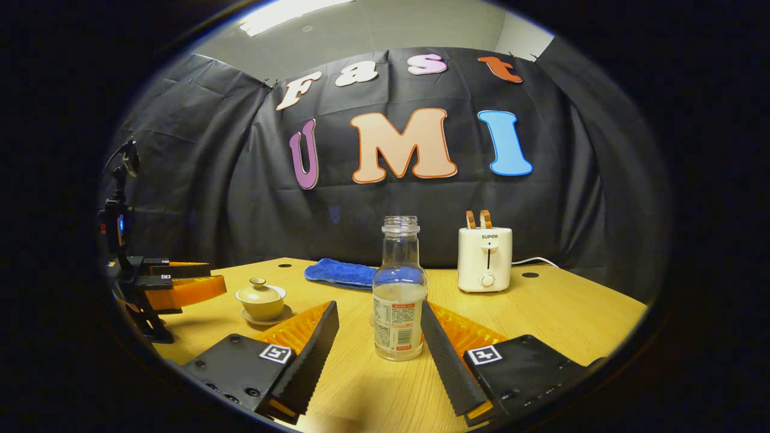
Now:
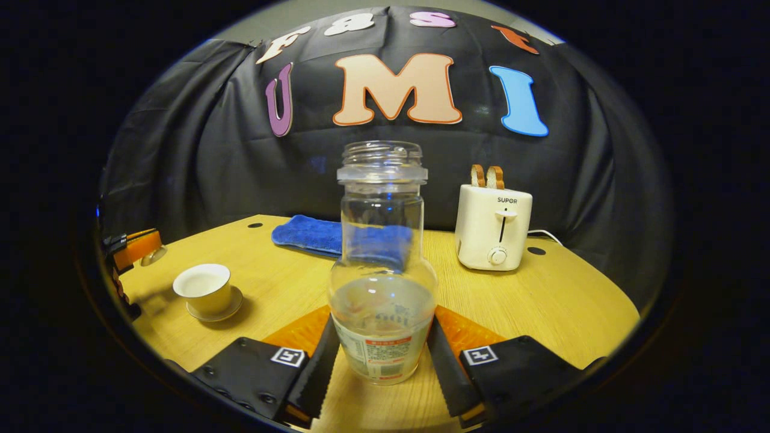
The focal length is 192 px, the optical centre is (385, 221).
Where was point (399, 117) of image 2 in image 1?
[406, 174]
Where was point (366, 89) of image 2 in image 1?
[377, 149]
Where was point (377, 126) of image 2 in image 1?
[389, 183]
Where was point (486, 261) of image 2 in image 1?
[479, 285]
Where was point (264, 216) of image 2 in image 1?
[291, 259]
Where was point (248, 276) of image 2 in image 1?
[290, 300]
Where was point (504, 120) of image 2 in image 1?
[492, 166]
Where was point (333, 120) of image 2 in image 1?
[353, 178]
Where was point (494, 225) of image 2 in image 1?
[482, 256]
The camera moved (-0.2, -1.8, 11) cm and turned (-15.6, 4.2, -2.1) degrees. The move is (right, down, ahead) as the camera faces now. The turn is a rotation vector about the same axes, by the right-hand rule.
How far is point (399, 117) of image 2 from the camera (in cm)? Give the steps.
Same point in image 1: (406, 174)
Lens distortion: too large to triangulate
Estimated depth ≈ 45.0 cm
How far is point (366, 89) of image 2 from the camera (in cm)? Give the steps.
Same point in image 1: (377, 149)
Lens distortion: too large to triangulate
Estimated depth ≈ 43.3 cm
